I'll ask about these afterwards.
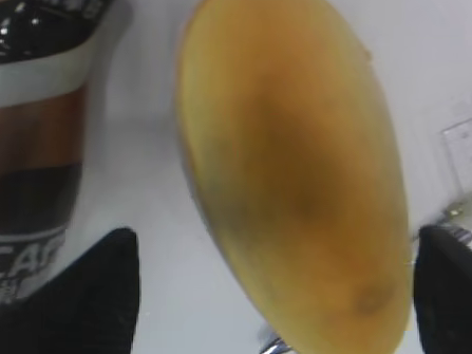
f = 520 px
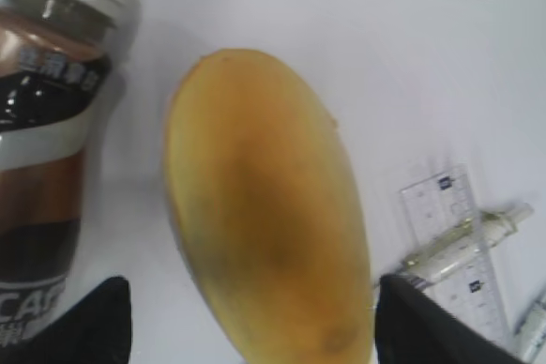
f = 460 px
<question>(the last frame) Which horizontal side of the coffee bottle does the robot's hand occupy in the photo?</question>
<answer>right</answer>
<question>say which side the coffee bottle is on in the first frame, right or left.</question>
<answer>left</answer>
